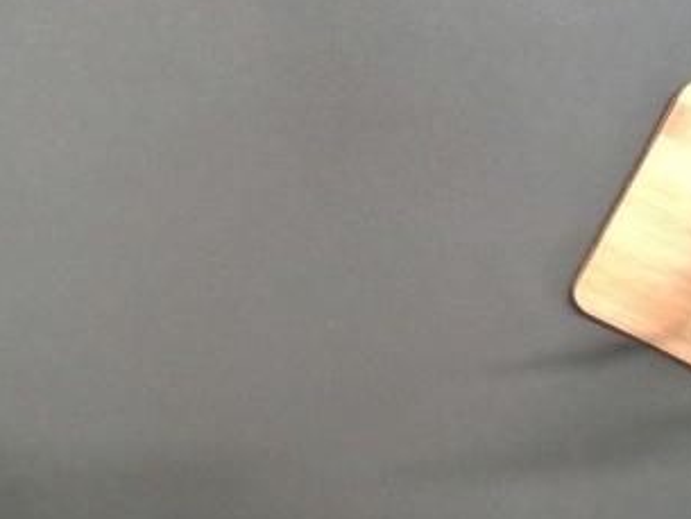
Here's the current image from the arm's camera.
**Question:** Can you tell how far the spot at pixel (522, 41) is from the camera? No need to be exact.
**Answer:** Depth: 56 centimetres.

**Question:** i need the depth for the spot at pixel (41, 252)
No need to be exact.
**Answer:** Looks like 59 centimetres.

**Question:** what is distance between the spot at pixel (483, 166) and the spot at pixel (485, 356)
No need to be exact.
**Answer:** My estimate is 13 centimetres.

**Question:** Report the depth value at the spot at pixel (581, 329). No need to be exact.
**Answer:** 58 centimetres, roughly.

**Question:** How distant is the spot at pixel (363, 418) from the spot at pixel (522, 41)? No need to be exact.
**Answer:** I get 27 centimetres.

